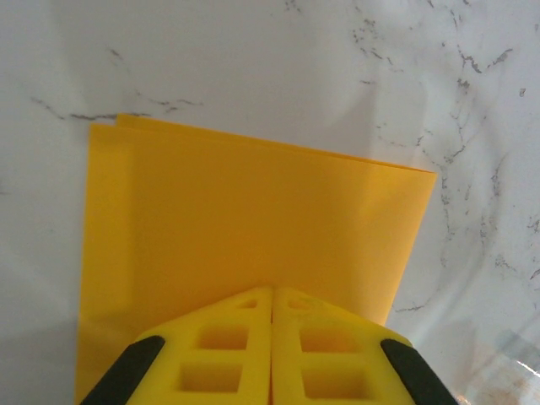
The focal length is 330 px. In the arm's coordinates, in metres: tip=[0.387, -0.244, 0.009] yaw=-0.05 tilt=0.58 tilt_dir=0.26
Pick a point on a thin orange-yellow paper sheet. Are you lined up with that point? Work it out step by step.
Thin orange-yellow paper sheet: pixel (203, 215)
Where the gripper would land: (272, 304)
Offset right in the picture ≈ -0.020 m
Offset up in the picture ≈ 0.032 m
Picture right, in the arm's axes = (cos(yaw), sin(yaw)) = (cos(-0.05), sin(-0.05)) = (0.999, -0.050)
Picture up, in the arm's axes = (-sin(yaw), cos(yaw)) = (0.050, 0.999)
Move = offset right × picture right + offset up × picture up = -0.020 × (0.999, -0.050) + 0.032 × (0.050, 0.999) = (-0.018, 0.033) m
New position = tip + move = (0.387, -0.244) + (-0.018, 0.033) = (0.369, -0.211) m
Length of the move = √((-0.018)² + 0.033²) = 0.038 m
Lined up (within 0.02 m)? 0.038 ≥ 0.02, so no
